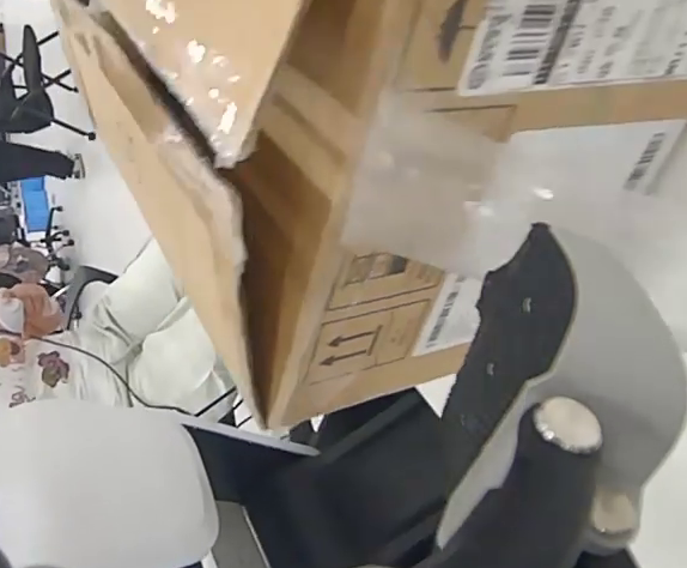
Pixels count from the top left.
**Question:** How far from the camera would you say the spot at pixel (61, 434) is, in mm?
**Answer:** 463 millimeters

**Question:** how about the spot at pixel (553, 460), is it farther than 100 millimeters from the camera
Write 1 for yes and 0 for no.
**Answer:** 0

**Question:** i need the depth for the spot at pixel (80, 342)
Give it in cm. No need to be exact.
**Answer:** 111 centimeters

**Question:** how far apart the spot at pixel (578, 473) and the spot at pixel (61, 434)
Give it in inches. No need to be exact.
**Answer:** 19 inches

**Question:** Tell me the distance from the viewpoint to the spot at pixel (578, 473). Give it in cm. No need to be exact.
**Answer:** 8 centimeters

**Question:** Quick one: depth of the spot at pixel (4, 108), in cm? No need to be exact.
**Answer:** 286 centimeters

